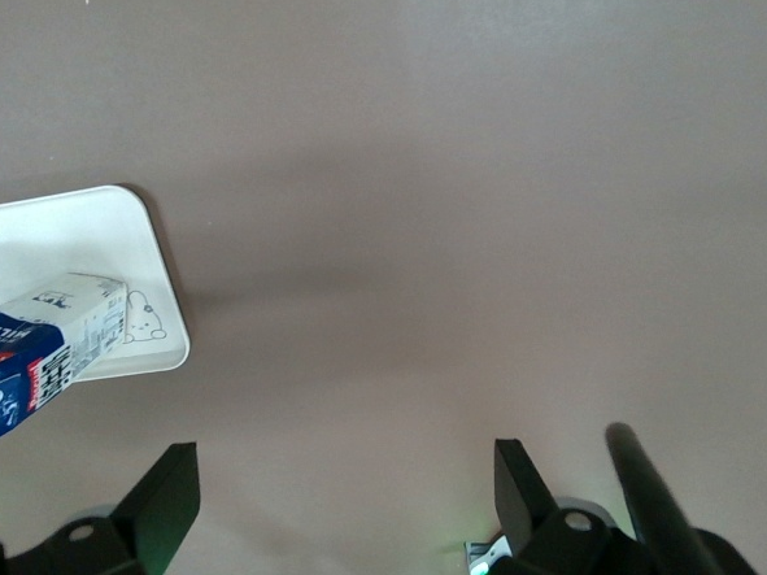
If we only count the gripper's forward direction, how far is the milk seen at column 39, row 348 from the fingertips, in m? ~0.265 m
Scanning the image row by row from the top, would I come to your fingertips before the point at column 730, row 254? no
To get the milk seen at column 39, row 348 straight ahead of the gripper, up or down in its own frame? down
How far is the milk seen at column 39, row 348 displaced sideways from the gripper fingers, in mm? left by 280 mm
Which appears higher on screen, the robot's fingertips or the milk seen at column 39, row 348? the milk seen at column 39, row 348
